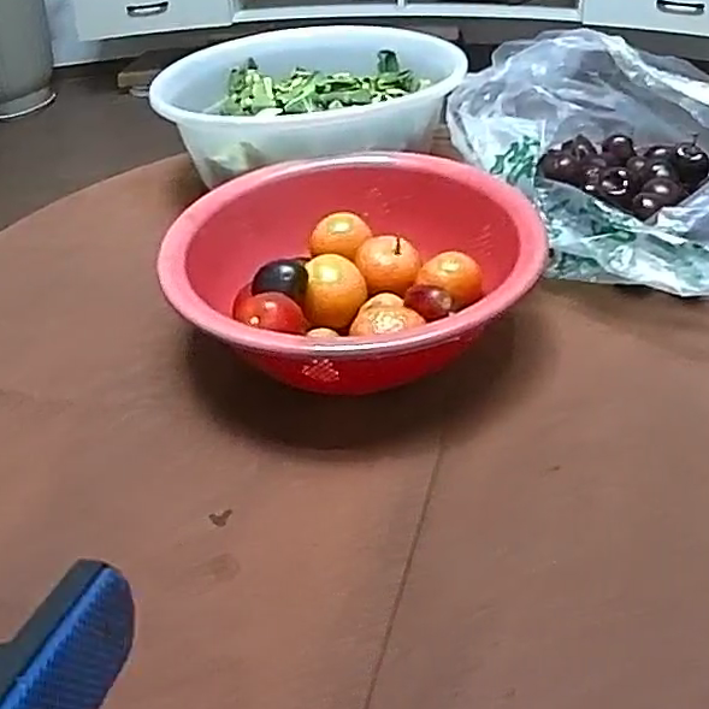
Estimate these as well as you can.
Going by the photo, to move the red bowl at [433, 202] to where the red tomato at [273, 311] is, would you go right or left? left
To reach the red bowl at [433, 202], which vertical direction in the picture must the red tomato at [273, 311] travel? up
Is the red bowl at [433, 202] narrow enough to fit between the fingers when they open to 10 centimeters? no
